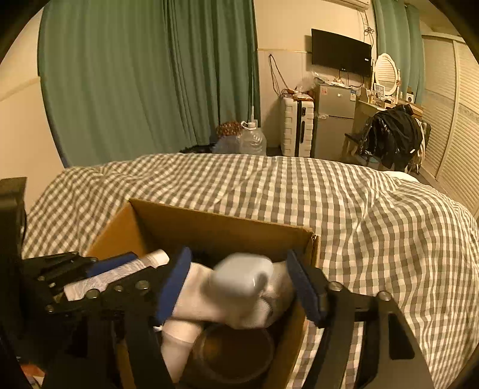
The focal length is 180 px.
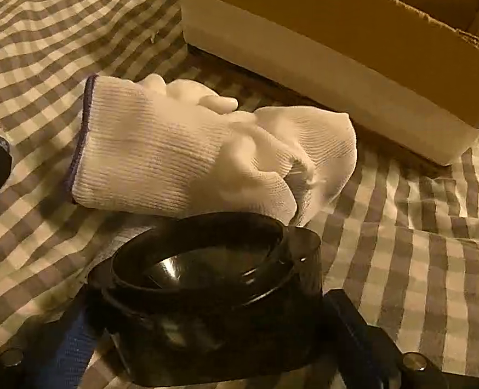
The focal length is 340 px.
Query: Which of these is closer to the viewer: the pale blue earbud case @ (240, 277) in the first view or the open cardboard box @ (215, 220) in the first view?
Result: The pale blue earbud case
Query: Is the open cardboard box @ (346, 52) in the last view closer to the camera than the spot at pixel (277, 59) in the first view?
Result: Yes
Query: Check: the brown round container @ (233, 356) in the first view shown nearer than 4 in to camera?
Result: No
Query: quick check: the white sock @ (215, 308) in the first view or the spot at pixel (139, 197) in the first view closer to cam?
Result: The white sock @ (215, 308) in the first view
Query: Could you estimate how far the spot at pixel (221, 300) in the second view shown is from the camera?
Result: 3.3 in
